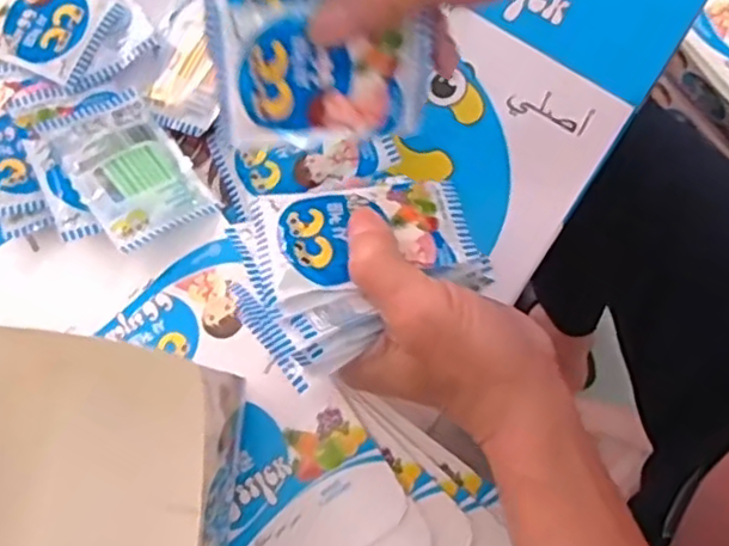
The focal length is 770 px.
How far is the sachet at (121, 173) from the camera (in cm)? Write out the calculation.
Edge pixels: (80, 105), (165, 233)
Real size: about 9.1 cm
Size in the image = sqrt((165 - 80)^2 + (233 - 105)^2) = 154 px
Depth = focal length * real size / size in the image = 770 * 9.1 / 154 = 45.5 cm
